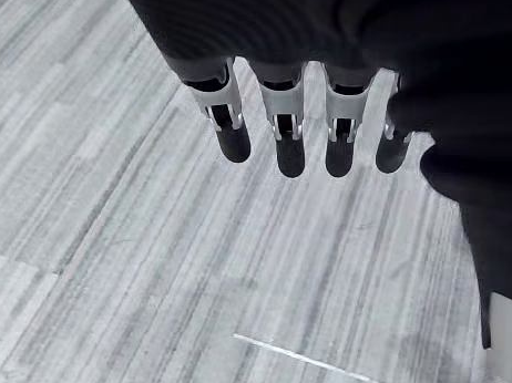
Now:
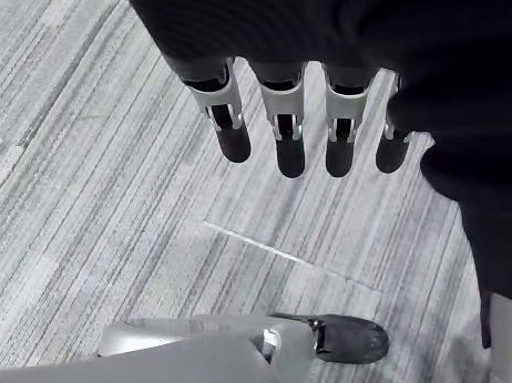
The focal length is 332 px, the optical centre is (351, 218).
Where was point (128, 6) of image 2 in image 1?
[158, 133]
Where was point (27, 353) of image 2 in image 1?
out of view
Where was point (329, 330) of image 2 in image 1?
out of view
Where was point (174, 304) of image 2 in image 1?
out of view
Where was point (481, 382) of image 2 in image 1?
out of view
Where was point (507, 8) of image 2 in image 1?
on the gripper
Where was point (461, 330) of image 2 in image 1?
out of view
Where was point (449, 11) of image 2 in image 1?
on the gripper
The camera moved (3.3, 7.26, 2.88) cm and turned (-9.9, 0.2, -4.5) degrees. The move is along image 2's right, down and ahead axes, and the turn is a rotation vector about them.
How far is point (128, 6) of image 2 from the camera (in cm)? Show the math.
Same point in image 1: (158, 133)
Lens distortion: small
Without the rotation = (158, 133) rotated by (9.9, -0.2, 4.5) degrees = (154, 52)
Disparity in y = 52 - 6 = 46 px
Pixels from centre = 52 - 218 = -166 px
Depth = (focal length × move down - pixels from centre × move ahead) / disparity = (332 × 7.26 - (-166) × 2.88) / 46 = (2410.32 - (-478.08)) / 46 = 2888.4 / 46 = 62.8 cm
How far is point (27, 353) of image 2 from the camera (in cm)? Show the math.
Same point in image 1: out of view, so can't triangulate
Estimated depth ≈ 46.6 cm
